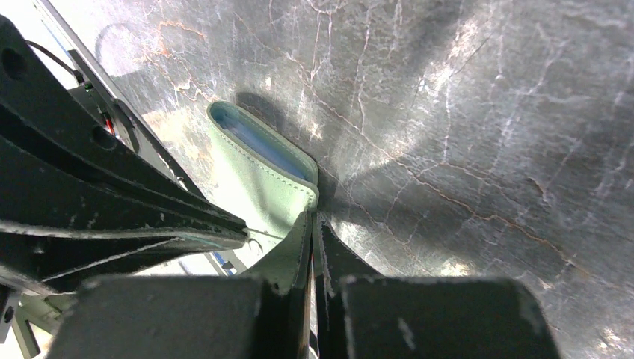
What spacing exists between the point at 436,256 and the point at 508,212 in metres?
0.034

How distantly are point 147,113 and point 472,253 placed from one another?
330 millimetres

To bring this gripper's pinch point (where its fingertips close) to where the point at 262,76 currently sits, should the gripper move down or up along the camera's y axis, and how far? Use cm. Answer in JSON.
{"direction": "up", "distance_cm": 6.3}

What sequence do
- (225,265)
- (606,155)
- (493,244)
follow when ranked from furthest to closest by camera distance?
1. (225,265)
2. (493,244)
3. (606,155)

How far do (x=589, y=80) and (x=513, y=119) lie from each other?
0.015 m

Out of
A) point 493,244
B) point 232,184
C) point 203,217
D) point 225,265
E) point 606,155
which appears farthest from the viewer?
point 225,265

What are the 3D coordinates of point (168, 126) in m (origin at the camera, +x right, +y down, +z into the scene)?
(-0.132, -0.049, 0.289)

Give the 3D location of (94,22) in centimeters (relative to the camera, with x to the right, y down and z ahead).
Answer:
(-22.0, -15.8, 31.9)

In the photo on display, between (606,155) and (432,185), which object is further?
(432,185)

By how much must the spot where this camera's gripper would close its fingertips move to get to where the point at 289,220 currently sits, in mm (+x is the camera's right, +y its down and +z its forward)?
(-11, 2, 8)

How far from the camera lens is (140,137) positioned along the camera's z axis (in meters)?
0.403

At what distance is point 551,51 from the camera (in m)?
0.063

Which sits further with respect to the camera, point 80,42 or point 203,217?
point 80,42

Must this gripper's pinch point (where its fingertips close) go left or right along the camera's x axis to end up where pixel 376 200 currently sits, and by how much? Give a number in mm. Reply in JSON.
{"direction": "right", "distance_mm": 24}

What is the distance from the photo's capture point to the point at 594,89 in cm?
6.1

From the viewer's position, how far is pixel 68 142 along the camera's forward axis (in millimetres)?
95

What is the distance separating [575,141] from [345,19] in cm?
6.7

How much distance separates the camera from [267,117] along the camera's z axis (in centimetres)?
15.5

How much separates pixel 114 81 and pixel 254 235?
0.328 metres

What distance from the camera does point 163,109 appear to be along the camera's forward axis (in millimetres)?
280

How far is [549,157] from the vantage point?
0.072 m

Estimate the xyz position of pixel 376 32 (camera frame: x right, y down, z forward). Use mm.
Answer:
(17, -41, 90)

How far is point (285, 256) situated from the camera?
9.2cm

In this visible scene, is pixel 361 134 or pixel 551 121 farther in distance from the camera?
pixel 361 134

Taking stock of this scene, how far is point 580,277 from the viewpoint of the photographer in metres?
0.079

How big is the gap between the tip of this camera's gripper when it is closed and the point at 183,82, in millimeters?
137
